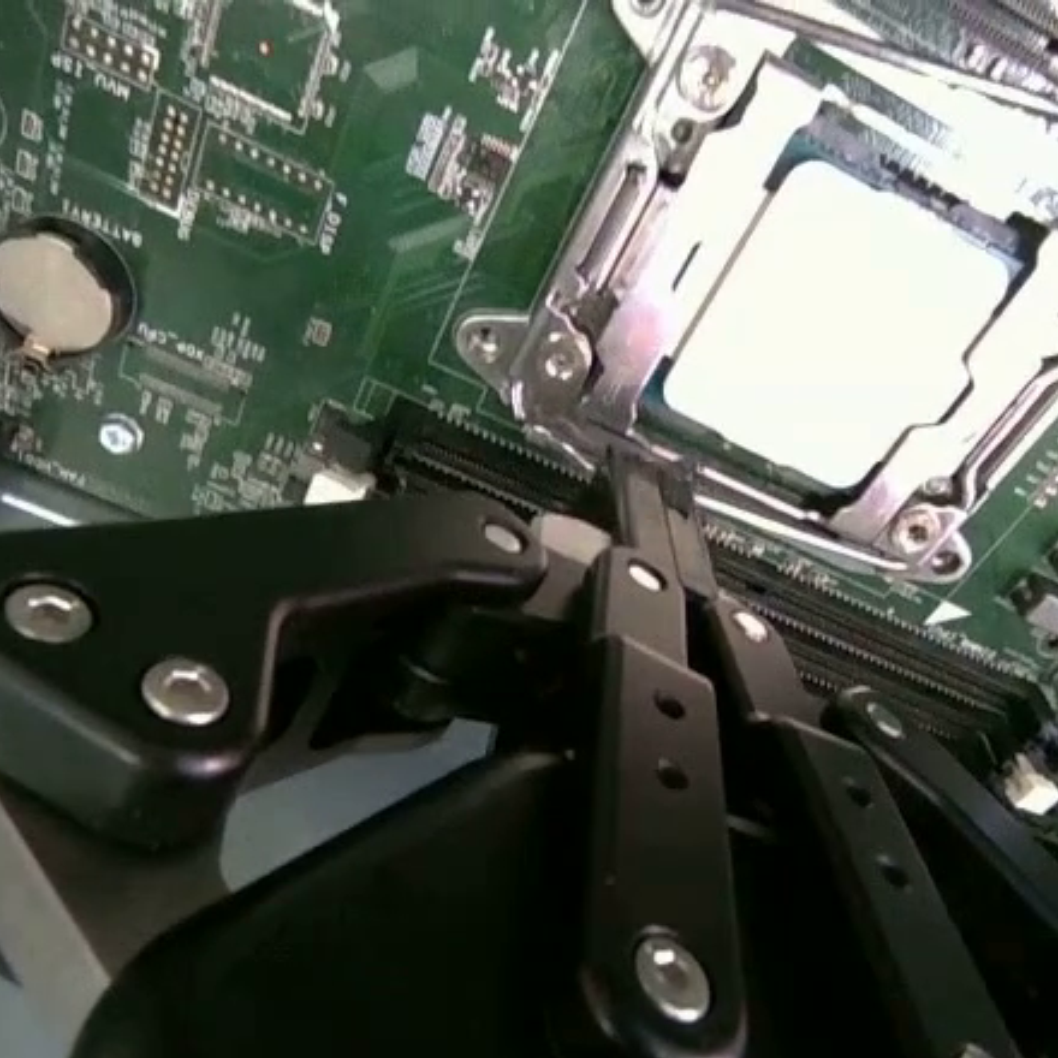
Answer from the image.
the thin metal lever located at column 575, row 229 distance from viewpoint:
14.3 centimeters.
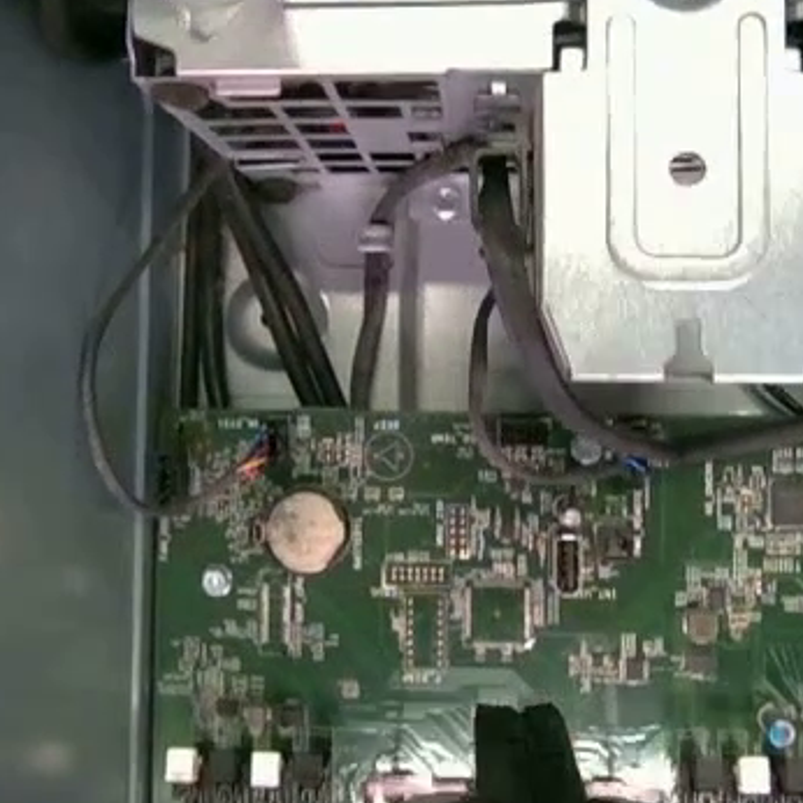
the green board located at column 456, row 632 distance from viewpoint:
23.2 centimeters.
